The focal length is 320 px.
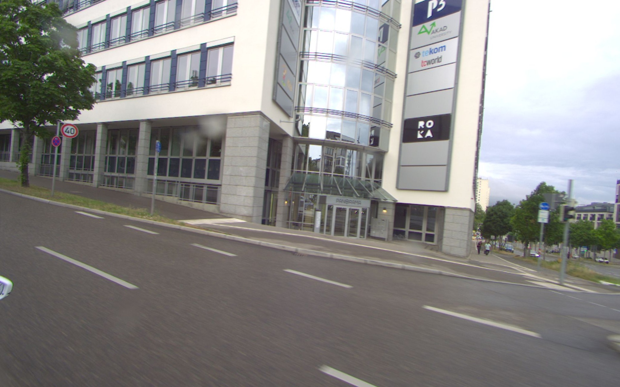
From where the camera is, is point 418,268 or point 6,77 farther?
point 6,77

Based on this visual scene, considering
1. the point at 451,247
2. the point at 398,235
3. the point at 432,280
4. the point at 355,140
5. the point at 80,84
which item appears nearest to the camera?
the point at 432,280

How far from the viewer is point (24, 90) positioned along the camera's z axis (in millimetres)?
14536

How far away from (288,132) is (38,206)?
1288cm

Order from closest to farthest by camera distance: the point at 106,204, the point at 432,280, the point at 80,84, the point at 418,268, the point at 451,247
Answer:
1. the point at 432,280
2. the point at 418,268
3. the point at 106,204
4. the point at 80,84
5. the point at 451,247

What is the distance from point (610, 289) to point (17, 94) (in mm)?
28664

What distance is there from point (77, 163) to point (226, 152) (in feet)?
64.4

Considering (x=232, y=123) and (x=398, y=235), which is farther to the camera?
(x=398, y=235)

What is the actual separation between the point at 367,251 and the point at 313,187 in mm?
9588

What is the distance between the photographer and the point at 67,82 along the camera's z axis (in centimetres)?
1507

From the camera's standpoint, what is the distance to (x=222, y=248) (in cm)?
848

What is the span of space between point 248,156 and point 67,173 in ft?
60.7

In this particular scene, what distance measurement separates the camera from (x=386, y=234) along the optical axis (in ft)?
73.6

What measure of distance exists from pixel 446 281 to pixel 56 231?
9847mm

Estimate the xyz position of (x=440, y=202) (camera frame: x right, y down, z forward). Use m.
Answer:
(8.27, 0.00, 20.41)

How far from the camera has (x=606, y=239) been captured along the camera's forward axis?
58378 millimetres

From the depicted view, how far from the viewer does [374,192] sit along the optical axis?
2412cm

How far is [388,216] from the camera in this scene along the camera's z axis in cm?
2309

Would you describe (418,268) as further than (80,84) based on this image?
No

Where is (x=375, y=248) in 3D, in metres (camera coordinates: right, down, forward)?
(2.69, 1.88, 13.33)

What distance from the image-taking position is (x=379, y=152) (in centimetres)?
2404

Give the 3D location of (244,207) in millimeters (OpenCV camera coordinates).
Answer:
(-3262, 264, 15599)

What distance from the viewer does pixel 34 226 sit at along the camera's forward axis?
7.75m
